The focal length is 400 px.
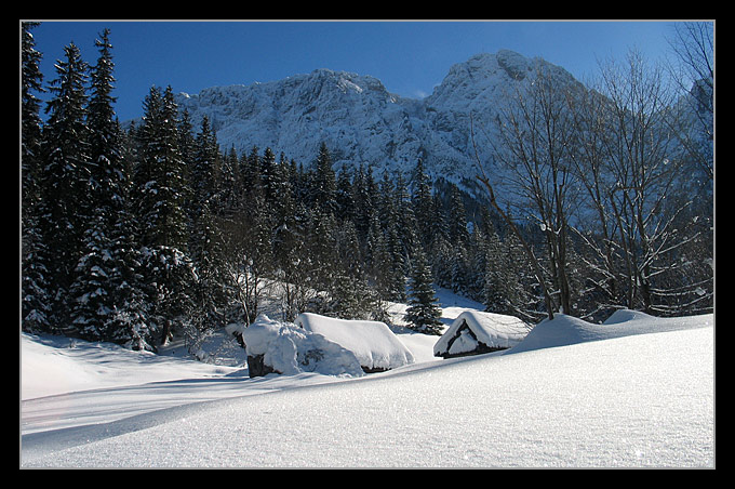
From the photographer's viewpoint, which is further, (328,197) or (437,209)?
(437,209)

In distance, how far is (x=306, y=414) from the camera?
8.43ft

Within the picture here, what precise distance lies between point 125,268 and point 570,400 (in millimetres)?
23356

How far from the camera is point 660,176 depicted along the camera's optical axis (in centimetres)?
940

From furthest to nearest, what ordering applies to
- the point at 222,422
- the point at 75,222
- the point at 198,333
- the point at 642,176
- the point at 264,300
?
the point at 264,300 > the point at 198,333 > the point at 75,222 > the point at 642,176 > the point at 222,422

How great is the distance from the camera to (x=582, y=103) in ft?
30.8

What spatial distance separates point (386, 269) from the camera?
144 ft

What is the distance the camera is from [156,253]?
2245 centimetres

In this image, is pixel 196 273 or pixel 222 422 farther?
pixel 196 273

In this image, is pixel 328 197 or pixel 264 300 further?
pixel 328 197

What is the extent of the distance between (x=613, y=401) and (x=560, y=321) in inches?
160

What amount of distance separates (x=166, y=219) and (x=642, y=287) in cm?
2289

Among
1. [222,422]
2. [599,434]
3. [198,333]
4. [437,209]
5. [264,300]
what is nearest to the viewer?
[599,434]

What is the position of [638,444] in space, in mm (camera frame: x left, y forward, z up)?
(-1105, 1633, -814)

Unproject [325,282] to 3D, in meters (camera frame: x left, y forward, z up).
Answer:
(3.17, 30.48, -2.92)

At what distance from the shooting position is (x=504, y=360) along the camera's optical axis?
14.5ft

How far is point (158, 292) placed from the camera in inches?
897

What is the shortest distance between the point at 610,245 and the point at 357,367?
7.33 m

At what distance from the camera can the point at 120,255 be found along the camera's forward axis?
2080cm

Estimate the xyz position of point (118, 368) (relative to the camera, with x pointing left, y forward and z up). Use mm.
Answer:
(10661, 17125, -5296)

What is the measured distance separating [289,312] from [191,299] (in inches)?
239

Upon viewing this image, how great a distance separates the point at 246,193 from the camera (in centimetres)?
4097

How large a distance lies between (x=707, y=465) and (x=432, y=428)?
1.08 m
